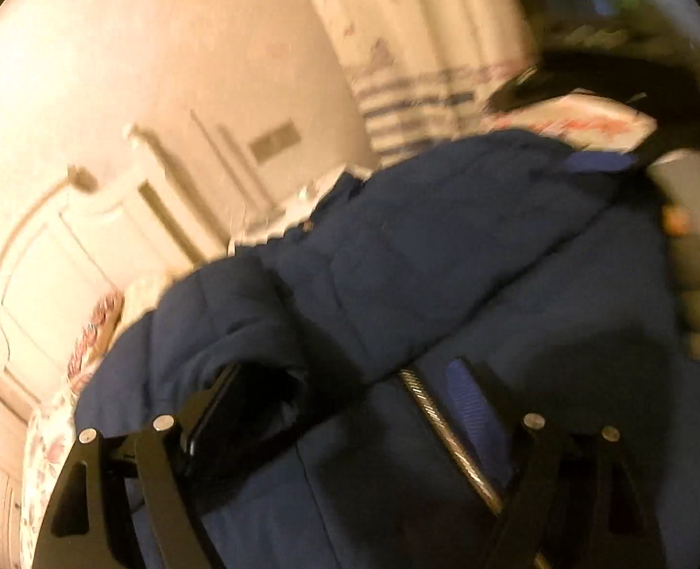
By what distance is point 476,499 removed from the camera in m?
0.085

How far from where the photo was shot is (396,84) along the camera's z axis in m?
0.650

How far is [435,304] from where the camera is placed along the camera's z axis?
0.508 feet

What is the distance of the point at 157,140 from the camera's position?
0.746 metres

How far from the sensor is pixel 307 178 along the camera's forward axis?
40.01 inches

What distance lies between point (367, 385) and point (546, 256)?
0.412 ft

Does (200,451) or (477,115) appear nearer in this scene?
(200,451)

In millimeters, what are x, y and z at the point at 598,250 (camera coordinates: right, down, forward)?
(143, -19, 126)

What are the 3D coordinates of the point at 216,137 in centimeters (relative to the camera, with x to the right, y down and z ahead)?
(-44.1, -48.6, 82.8)

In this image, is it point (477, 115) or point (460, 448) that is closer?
point (460, 448)

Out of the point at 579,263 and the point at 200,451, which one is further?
the point at 579,263

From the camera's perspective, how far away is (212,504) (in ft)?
0.415

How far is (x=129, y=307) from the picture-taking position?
28.76 inches

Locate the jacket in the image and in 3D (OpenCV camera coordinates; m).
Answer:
[446,266], at (0.055, -0.010, 0.163)

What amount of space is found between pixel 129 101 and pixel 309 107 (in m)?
0.643

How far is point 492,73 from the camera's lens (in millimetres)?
344

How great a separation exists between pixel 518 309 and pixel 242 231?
0.974 meters

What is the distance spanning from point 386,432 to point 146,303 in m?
0.871
